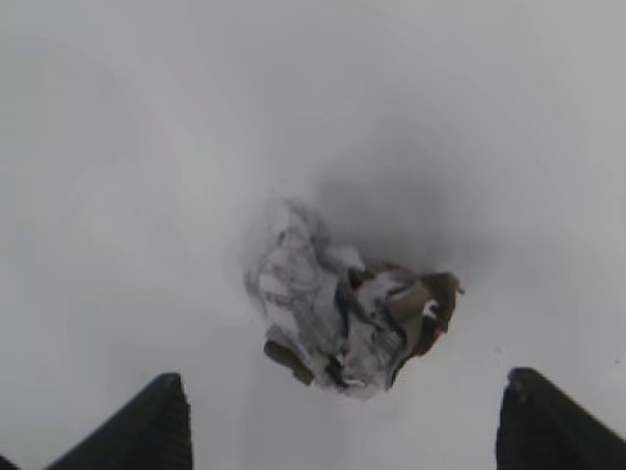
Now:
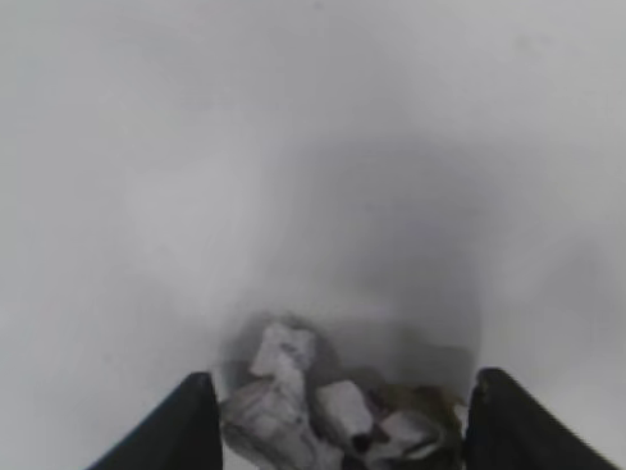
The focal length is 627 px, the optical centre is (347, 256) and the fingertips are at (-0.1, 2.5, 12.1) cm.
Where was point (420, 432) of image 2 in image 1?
[402, 283]
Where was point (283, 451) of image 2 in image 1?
[292, 273]
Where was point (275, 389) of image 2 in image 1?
[288, 232]
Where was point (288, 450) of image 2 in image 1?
[296, 270]
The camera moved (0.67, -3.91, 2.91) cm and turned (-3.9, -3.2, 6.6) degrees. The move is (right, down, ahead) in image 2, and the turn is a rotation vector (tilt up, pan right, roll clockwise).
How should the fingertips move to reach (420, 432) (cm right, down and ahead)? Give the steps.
Match in image 1: (402, 283)
Lens distortion: small
Corrected for the turn = (402, 283) rotated by (3.9, 3.2, -6.6) degrees = (438, 232)
Parallax in y = 232 - 432 = -200 px
Pixels from centre = 232 - 256 = -24 px
Depth = (focal length × move down - pixels from centre × move ahead) / parallax = (627 × (-3.91) - (-24) × 2.91) / (-200) = (-2451.57 - (-69.84)) / (-200) = -2381.73 / (-200) = 11.9 cm
Right of the camera = (x - centre x) × depth / focal length = (420 - 347) × 11.9 / 627 = 1.4 cm
Down from the camera = (y - centre y) × depth / focal length = (432 - 256) × 11.9 / 627 = 3.3 cm
From the fingertips = (right, down, depth) - fingertips = (1.4, 3.3, 11.9) - (-0.1, 2.5, 12.1) = (1.5, 0.8, -0.2) cm
Between the fingers? yes
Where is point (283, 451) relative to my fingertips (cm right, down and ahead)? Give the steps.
Match in image 1: (292, 273)
Lens distortion: small
Corrected for the turn = (292, 273) rotated by (3.9, 3.2, -6.6) degrees = (327, 235)
Parallax in y = 235 - 451 = -216 px
Pixels from centre = 235 - 256 = -21 px
Depth = (focal length × move down - pixels from centre × move ahead) / parallax = (627 × (-3.91) - (-21) × 2.91) / (-216) = (-2451.57 - (-61.11)) / (-216) = -2390.46 / (-216) = 11.1 cm
Right of the camera = (x - centre x) × depth / focal length = (283 - 347) × 11.1 / 627 = -1.1 cm
Down from the camera = (y - centre y) × depth / focal length = (451 - 256) × 11.1 / 627 = 3.5 cm
From the fingertips = (right, down, depth) - fingertips = (-1.1, 3.5, 11.1) - (-0.1, 2.5, 12.1) = (-1.0, 1.0, -1.0) cm
Between the fingers? yes
